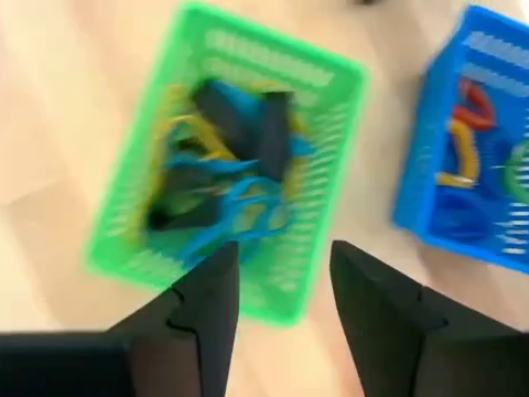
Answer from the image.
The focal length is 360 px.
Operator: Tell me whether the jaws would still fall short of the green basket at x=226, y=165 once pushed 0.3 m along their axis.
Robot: no
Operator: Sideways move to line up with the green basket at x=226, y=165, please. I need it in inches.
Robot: left by 1.1 in
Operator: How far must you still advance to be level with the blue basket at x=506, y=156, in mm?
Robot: 161 mm
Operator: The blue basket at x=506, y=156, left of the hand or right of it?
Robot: right
